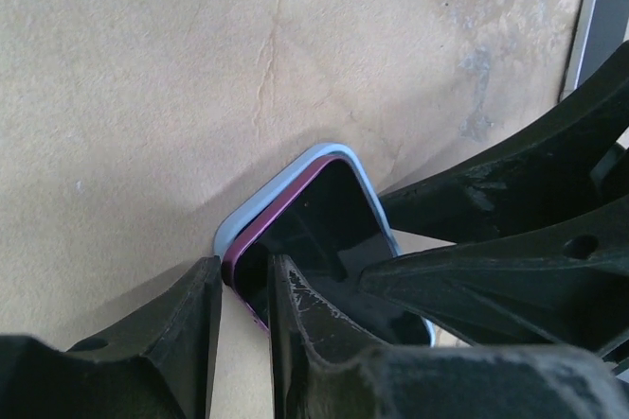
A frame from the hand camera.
Please say if the phone at (321, 224) is on the left or right of the tool.
right

Suppose you drive the end effector forward by 4 centimeters. Would you still come up short of the phone at (321, 224)? (Y/N)
N

